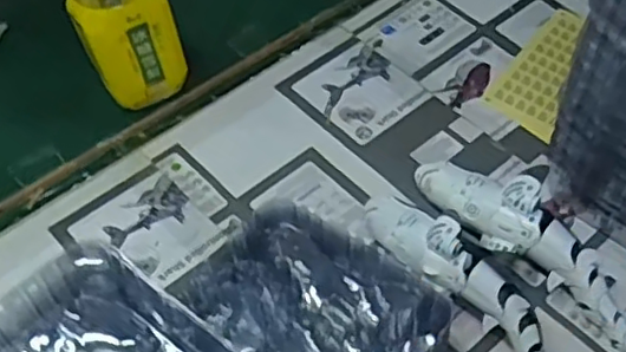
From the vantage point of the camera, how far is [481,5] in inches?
38.32

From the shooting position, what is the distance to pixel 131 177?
832 mm

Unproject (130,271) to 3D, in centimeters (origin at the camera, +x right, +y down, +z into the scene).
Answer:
(-13.3, 7.1, 54.1)

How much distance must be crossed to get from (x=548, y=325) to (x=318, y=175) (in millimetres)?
297

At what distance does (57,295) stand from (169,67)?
382 mm

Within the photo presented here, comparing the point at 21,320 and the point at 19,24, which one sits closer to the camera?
the point at 21,320

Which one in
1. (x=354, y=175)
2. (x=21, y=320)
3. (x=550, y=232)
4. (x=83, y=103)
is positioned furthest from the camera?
(x=83, y=103)

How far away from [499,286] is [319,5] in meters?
0.502

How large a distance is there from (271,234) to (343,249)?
0.068m

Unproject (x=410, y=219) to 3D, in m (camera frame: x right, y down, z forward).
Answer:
(0.097, 0.043, 0.710)

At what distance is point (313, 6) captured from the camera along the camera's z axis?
989mm

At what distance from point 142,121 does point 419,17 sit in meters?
0.379

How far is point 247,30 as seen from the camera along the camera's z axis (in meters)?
0.957

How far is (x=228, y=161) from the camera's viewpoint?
854 mm

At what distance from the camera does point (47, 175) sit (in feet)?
2.734

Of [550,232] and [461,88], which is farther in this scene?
[461,88]

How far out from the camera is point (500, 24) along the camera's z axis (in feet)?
3.140

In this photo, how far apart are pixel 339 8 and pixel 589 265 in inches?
19.45

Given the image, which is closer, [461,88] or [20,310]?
[20,310]

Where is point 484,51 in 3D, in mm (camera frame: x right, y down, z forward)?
(220, -157, 934)

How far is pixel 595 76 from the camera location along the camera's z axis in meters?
0.639

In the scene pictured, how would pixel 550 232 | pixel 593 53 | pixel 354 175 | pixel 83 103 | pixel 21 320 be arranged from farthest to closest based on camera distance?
1. pixel 83 103
2. pixel 354 175
3. pixel 550 232
4. pixel 593 53
5. pixel 21 320

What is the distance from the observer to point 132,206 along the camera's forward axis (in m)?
0.806
